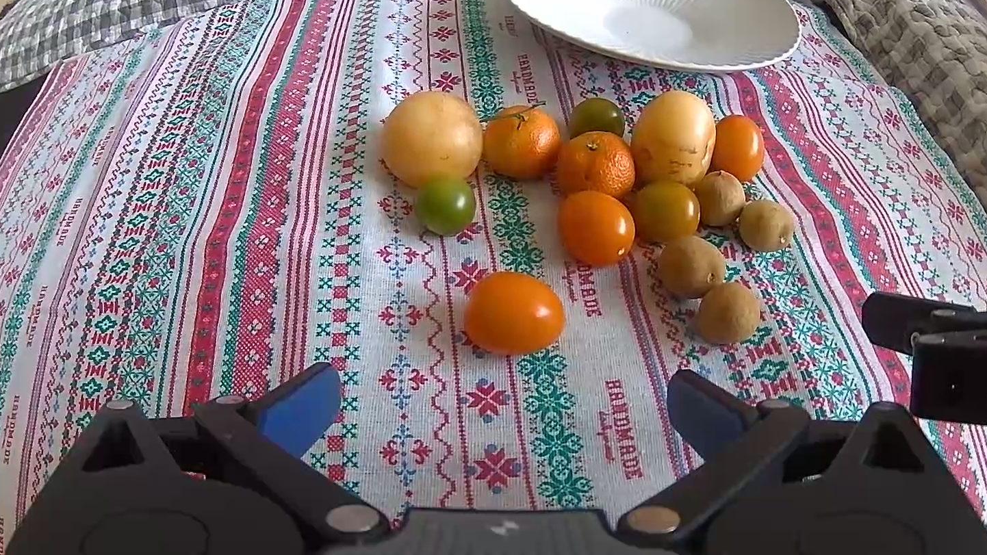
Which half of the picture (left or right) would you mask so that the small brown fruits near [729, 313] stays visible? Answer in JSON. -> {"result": "left"}
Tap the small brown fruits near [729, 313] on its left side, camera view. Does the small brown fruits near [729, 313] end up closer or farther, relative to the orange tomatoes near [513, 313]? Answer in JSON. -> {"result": "farther"}
